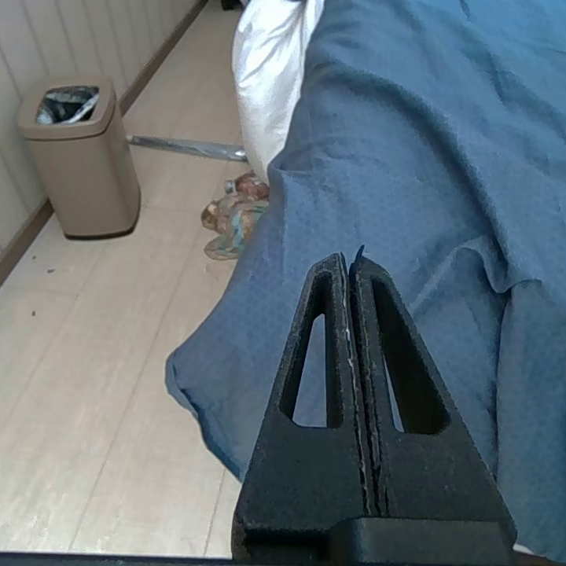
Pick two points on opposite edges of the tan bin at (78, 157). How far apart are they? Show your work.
Actual size ≈ 34.0 cm
Edge pixels: (58, 78), (99, 238)
Size in pixels = √((99 − 58)² + (238 − 78)²) = 165 px
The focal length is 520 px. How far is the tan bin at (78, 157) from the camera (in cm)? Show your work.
Depth = focal length × actual size ÷ size in pixels = 520 × 34.0 ÷ 165 = 107.2 cm
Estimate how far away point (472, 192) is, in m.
0.369
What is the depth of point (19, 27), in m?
1.026
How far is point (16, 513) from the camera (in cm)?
78.6
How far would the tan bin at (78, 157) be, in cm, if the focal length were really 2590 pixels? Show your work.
Depth = focal length × actual size ÷ size in pixels = 2590 × 34.0 ÷ 165 = 533.7 cm
